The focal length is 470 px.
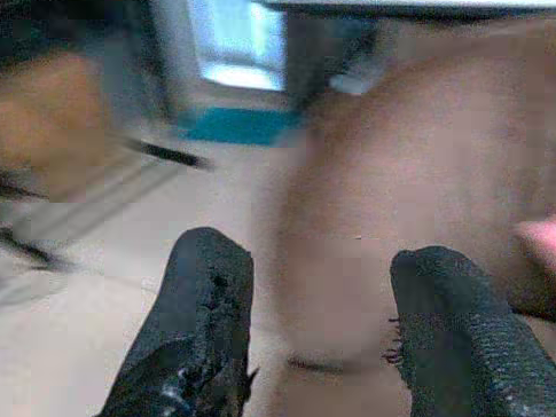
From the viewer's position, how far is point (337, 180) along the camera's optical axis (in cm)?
51.1

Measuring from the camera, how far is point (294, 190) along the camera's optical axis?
0.523 metres

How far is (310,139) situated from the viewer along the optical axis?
55.6cm

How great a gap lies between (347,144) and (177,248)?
0.460 meters

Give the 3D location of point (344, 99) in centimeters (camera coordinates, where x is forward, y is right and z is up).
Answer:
(58.7, 8.4, 13.7)

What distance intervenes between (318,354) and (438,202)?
0.757ft

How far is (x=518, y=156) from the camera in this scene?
55.4 cm

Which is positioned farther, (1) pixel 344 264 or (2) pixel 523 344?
(1) pixel 344 264

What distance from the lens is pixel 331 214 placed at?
502mm

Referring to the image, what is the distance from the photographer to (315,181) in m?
0.515

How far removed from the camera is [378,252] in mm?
519

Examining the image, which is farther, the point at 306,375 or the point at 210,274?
the point at 306,375

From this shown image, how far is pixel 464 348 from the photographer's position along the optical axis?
65 millimetres

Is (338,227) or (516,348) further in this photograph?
(338,227)

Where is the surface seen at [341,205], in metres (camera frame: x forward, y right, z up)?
(0.504, 0.068, 0.003)

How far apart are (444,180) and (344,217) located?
14.0 cm

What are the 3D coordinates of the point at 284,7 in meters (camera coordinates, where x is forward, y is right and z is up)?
(0.840, 0.013, 0.360)

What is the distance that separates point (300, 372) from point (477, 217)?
297 mm

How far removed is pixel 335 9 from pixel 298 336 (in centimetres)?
56.7

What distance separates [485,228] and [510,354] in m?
0.564

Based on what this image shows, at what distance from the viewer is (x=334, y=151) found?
1.726 ft
